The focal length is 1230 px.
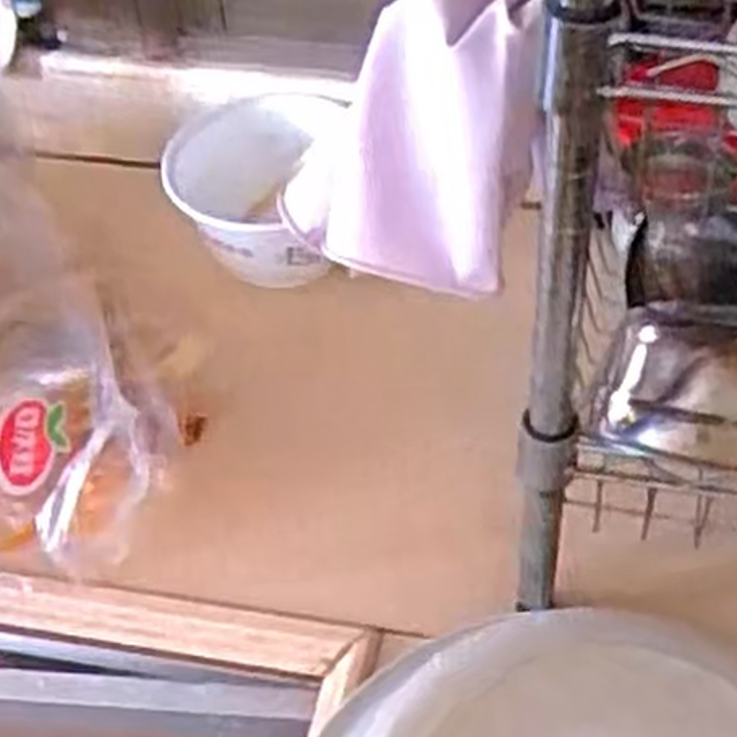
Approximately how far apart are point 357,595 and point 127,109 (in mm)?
397

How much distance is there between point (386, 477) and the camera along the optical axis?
2.351 feet

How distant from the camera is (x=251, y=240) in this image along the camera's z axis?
2.500ft

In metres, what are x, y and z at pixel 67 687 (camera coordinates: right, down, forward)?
(-0.164, 0.175, 0.670)

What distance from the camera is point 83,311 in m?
0.727

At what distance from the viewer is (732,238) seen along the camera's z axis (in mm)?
666

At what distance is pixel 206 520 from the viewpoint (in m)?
0.705

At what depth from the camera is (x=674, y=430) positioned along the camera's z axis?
0.524 m

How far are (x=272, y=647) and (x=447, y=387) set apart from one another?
0.617ft

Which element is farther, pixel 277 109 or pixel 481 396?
pixel 277 109

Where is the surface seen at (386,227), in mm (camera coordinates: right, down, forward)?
(7, -54, 481)

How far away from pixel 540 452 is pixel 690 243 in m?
0.212

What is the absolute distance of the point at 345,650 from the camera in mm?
628

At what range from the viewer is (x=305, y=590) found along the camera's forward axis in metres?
0.655

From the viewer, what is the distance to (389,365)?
2.433ft

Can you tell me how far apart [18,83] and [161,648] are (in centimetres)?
43.3

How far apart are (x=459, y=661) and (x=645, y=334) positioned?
166 millimetres

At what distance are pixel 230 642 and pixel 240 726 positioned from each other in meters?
0.051

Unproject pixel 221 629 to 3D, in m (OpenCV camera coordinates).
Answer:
(-0.077, 0.137, 0.639)
